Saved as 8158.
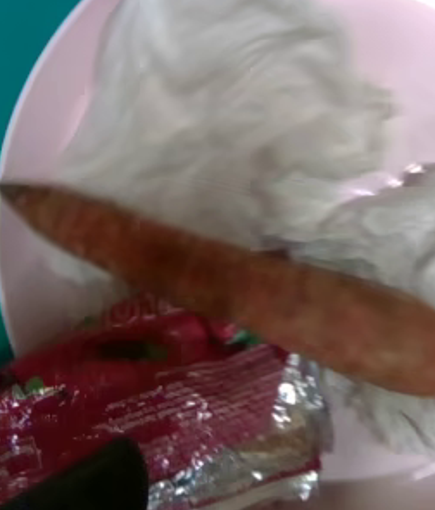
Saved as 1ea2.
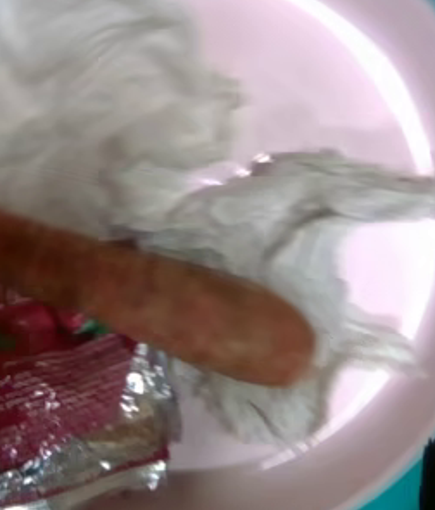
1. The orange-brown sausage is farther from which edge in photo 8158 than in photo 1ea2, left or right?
Left
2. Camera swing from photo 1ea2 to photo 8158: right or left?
Left
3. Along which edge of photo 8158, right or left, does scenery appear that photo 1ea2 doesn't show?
Left
